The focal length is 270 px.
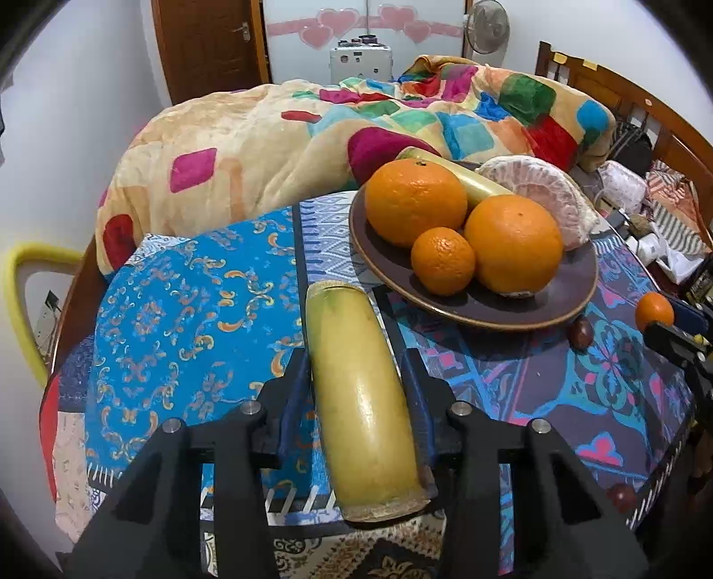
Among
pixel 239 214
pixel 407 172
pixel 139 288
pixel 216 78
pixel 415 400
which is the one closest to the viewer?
pixel 415 400

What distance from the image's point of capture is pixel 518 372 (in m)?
0.125

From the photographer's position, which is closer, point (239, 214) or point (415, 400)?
point (415, 400)

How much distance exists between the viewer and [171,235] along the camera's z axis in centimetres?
37.5

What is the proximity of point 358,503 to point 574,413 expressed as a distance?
124mm

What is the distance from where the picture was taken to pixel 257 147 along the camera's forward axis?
38.1 cm

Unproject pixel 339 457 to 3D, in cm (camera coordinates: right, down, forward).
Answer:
(-0.6, 6.2, 8.6)

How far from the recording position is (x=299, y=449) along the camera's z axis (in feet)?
0.360

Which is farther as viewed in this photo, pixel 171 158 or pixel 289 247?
pixel 171 158

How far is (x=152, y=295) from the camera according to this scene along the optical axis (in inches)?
6.87

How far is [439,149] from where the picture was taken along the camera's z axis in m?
0.405

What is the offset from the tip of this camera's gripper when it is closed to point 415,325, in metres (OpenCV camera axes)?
(0.033, -0.013, 0.019)

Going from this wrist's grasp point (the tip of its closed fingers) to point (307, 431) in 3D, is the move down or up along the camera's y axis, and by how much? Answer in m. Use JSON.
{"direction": "down", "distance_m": 0.034}

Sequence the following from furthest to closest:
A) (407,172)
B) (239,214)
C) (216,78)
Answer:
(216,78) → (239,214) → (407,172)

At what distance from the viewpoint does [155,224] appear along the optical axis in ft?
1.248

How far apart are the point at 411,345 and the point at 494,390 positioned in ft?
0.170

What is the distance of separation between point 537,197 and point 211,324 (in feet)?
0.813

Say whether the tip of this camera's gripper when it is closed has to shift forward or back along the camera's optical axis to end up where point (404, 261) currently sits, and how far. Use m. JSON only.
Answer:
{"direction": "forward", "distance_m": 0.038}

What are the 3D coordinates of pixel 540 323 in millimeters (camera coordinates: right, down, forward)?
(95, 19, 119)

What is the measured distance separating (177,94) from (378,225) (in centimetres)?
271.9

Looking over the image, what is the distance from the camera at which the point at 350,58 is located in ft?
3.761

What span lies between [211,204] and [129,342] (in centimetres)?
27.0

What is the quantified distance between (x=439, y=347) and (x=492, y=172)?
0.157 metres

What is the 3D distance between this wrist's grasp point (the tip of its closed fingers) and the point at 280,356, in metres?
0.044

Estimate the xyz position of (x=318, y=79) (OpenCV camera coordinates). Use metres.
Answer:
(-0.268, -1.423, 1.462)

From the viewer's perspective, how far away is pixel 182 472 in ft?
0.159

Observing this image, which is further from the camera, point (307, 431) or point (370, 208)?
point (370, 208)
